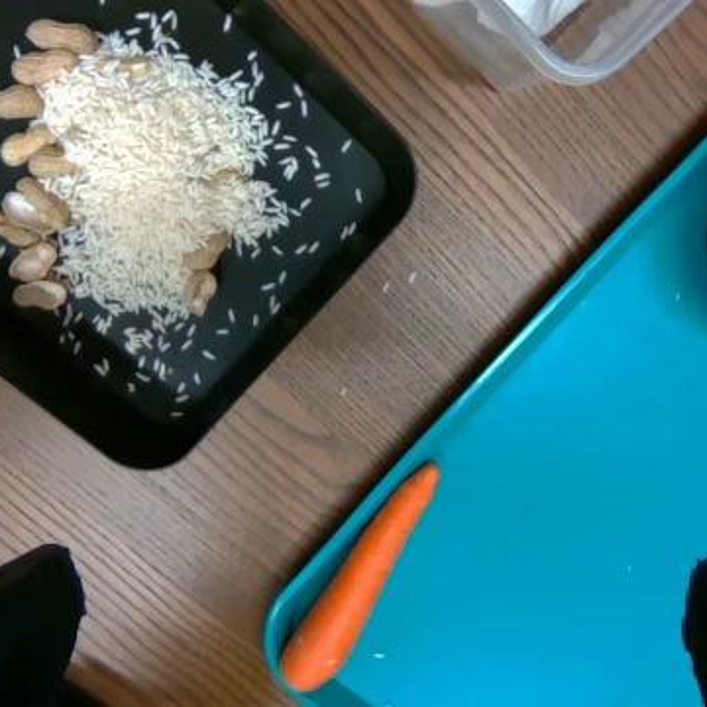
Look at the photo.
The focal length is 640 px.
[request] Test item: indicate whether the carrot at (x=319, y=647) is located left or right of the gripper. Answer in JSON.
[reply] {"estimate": "left"}
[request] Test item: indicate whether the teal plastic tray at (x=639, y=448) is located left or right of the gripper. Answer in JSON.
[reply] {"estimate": "right"}
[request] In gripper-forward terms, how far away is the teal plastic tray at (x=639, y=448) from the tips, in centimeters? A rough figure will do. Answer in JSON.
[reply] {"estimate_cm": 21}
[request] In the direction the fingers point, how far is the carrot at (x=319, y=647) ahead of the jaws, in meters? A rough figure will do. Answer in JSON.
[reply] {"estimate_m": 0.15}
